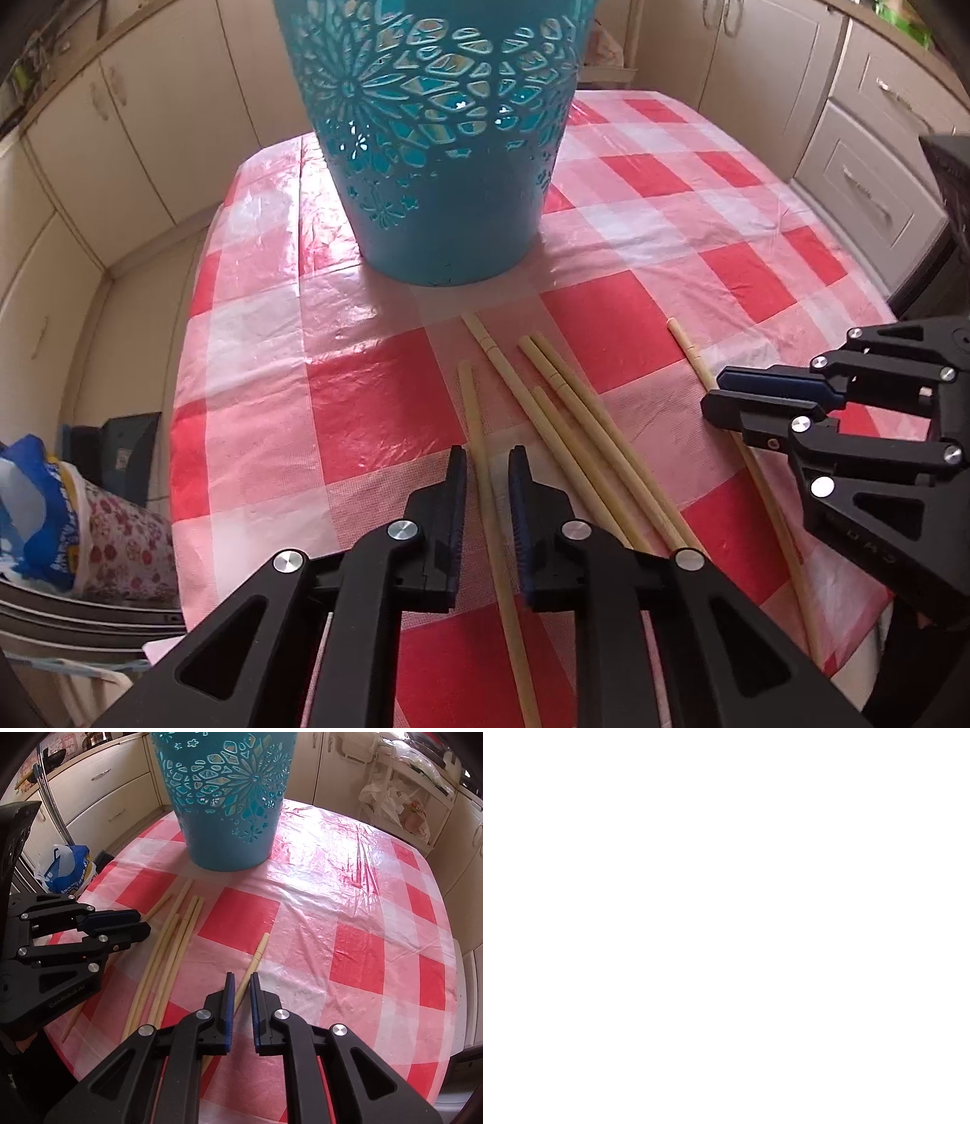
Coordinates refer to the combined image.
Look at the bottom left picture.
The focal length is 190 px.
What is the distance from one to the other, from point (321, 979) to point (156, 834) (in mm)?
282

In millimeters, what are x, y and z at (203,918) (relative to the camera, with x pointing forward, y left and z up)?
(156, 33, 14)

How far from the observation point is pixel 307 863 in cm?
18.9

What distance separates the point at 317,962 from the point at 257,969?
0.154ft

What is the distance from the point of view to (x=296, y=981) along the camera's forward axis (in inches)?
5.05

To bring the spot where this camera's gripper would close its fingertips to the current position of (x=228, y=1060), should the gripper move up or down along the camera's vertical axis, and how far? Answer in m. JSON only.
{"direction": "down", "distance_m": 0.047}

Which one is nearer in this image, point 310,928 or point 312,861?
point 310,928

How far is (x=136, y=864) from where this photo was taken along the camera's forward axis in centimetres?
19.6

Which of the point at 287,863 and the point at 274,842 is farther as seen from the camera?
the point at 274,842

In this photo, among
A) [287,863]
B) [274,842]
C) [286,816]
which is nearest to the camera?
[287,863]

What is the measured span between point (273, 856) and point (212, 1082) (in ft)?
0.72

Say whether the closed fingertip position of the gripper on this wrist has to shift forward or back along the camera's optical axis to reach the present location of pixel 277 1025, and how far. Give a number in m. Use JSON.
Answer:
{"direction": "back", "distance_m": 0.055}

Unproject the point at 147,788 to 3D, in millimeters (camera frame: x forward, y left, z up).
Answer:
(881, 685, 1042)

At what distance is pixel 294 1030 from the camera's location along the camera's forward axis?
0.07m

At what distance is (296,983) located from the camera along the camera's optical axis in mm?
127

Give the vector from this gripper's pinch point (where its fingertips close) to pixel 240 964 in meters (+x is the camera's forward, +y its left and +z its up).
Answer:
(0.007, 0.003, 0.014)

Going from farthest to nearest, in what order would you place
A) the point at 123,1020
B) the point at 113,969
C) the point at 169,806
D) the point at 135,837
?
the point at 169,806
the point at 135,837
the point at 113,969
the point at 123,1020

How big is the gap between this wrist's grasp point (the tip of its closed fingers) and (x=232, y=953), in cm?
2.6

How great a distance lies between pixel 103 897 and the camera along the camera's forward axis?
0.17 meters

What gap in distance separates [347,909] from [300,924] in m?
0.05

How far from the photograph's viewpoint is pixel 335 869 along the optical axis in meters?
0.18

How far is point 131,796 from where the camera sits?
0.82 metres

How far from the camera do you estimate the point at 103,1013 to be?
11.1 cm

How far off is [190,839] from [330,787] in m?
0.94

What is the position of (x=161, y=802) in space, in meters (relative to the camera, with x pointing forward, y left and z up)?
(1.076, 0.631, 1.030)

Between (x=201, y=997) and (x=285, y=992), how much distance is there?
5.9 cm

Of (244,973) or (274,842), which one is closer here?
(244,973)
